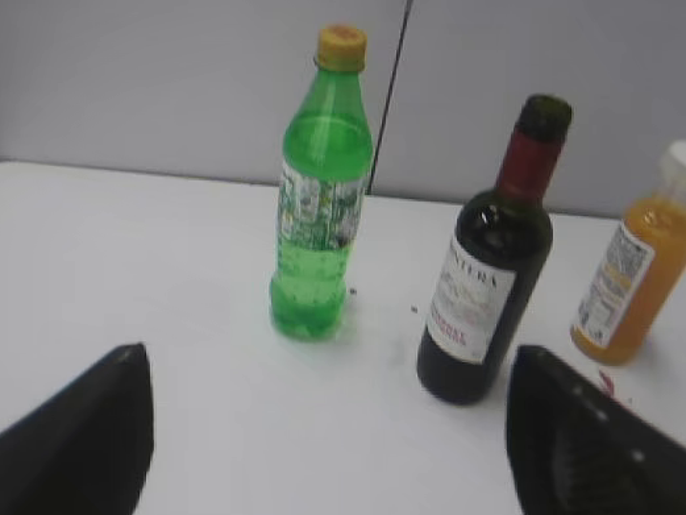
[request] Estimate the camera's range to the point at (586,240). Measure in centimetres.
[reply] Roughly 68.4 cm from the viewpoint.
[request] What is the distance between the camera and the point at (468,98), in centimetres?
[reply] I'd estimate 62.9 cm.
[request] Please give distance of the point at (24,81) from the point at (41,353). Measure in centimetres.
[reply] 29.0 cm
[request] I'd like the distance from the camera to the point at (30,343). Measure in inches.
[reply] 18.4 in, roughly.
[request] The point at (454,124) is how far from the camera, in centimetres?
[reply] Maybe 64.6 cm.
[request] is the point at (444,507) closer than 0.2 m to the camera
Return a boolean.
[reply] false
